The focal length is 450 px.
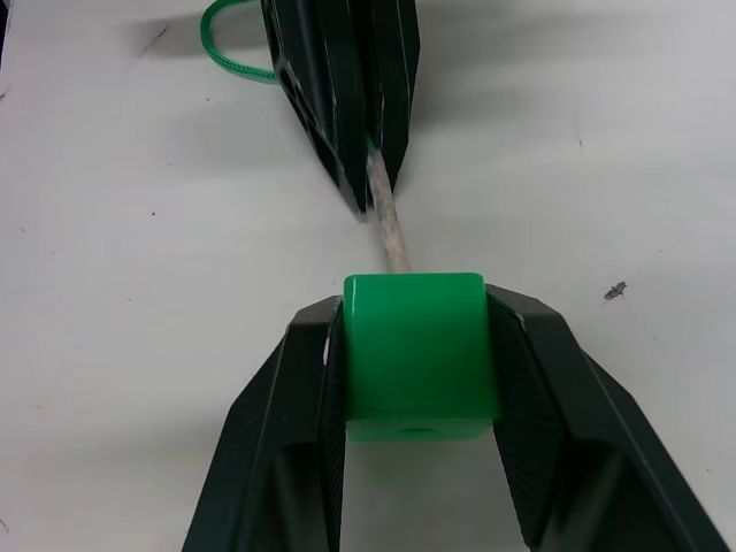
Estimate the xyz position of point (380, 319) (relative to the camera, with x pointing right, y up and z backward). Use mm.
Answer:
(2, -9, -83)

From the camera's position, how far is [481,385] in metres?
0.08

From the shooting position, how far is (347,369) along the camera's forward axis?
80mm

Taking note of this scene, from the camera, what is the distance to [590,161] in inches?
5.21

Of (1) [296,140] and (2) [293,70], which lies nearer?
(2) [293,70]

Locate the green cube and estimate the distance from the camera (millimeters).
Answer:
(415,350), 80 millimeters

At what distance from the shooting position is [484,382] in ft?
0.25

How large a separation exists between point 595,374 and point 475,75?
10.6cm

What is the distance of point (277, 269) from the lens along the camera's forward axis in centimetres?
11.6

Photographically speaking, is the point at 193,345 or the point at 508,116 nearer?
the point at 193,345

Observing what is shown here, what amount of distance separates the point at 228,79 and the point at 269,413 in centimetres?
10.9

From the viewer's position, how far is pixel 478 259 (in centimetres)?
11.9

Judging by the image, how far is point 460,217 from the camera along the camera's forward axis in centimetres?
12.3

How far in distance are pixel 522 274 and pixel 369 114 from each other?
0.06 m

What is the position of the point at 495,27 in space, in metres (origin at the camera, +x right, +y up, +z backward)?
(0.042, 0.080, -0.146)

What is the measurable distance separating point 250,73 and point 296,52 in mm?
41

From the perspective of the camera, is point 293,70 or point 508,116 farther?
point 508,116

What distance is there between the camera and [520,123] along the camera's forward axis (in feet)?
0.44
